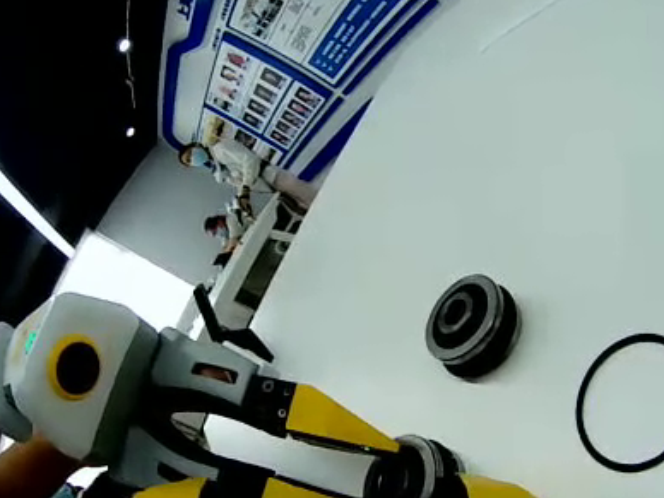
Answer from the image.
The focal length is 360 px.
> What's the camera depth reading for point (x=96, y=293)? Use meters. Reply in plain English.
Roughly 3.46 meters.
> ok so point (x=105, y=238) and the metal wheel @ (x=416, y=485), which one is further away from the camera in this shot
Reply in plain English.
My answer is point (x=105, y=238).
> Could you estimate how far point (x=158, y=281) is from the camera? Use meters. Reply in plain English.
Maybe 3.79 meters.
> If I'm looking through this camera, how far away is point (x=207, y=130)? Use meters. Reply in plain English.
The depth is 3.69 meters.
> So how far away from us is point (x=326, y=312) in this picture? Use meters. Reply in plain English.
0.34 meters or so.
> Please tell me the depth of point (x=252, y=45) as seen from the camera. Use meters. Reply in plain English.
2.51 meters or so.
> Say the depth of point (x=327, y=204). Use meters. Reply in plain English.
Its depth is about 0.62 meters.
